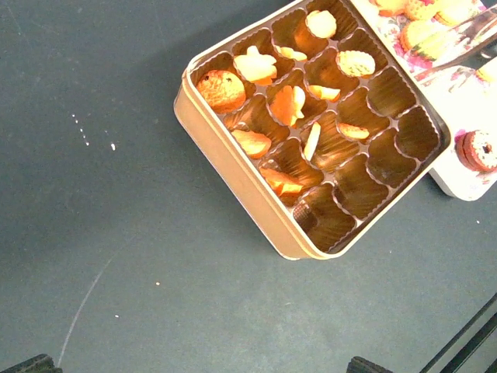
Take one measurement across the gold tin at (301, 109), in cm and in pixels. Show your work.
Actual span: about 17.9 cm
Edges: (241, 30), (382, 215)
Span in pixels = sqrt((382 - 241)^2 + (215 - 30)^2) = 233 px
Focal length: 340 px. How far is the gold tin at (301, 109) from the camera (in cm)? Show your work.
Depth = focal length * actual span / span in pixels = 340 * 17.9 / 233 = 26.1 cm
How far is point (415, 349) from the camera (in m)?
0.30
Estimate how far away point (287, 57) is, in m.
0.28
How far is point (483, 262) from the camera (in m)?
0.34
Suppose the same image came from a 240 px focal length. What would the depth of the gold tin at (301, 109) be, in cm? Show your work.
Depth = focal length * actual span / span in pixels = 240 * 17.9 / 233 = 18.4 cm
